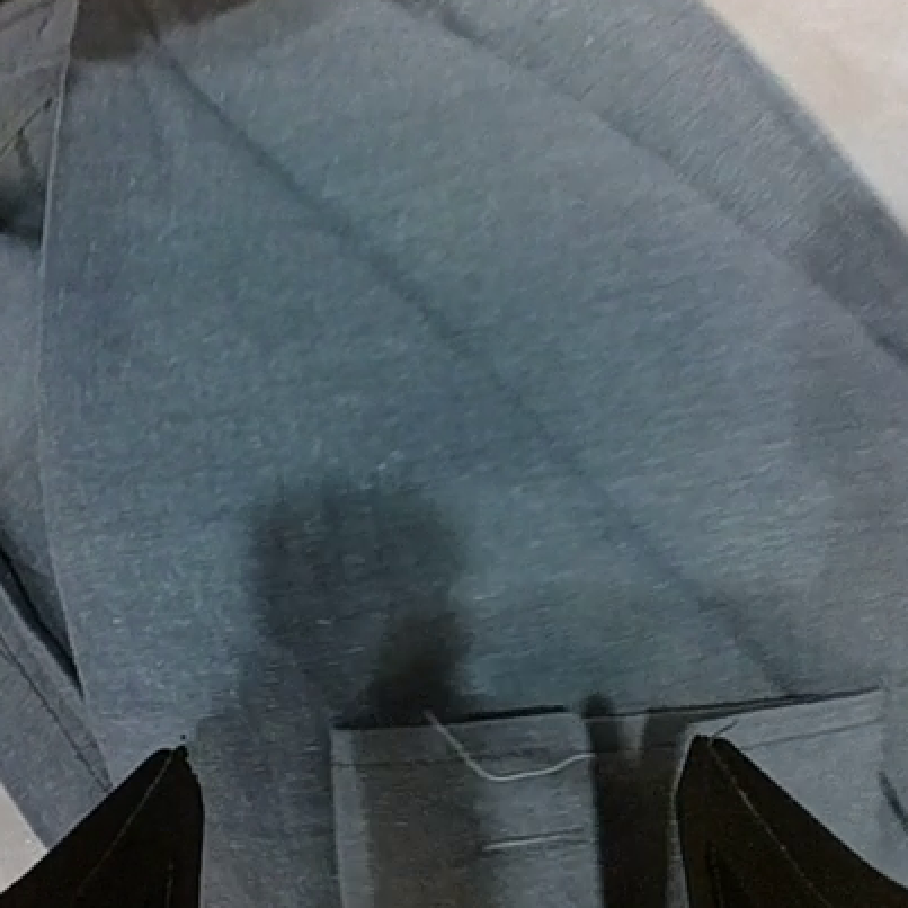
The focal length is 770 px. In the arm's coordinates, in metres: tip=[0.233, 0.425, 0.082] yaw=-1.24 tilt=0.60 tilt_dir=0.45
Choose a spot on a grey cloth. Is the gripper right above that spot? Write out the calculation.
Grey cloth: pixel (496, 370)
Where the gripper would land: (457, 725)
Offset right in the picture ≈ 0.008 m
Offset up in the picture ≈ 0.066 m
Picture right, in the arm's axes = (cos(yaw), sin(yaw)) = (cos(-1.24), sin(-1.24)) = (0.325, -0.946)
Picture up, in the arm's axes = (-sin(yaw), cos(yaw)) = (0.946, 0.325)
Move = offset right × picture right + offset up × picture up = 0.008 × (0.325, -0.946) + 0.066 × (0.946, 0.325) = (0.065, 0.014) m
Goal = tip + move = (0.233, 0.425) + (0.065, 0.014) = (0.298, 0.439) m
Distance to move = √(0.065² + 0.014²) = 0.066 m
Lined up (within 0.02 m)? 0.066 ≥ 0.02, so no
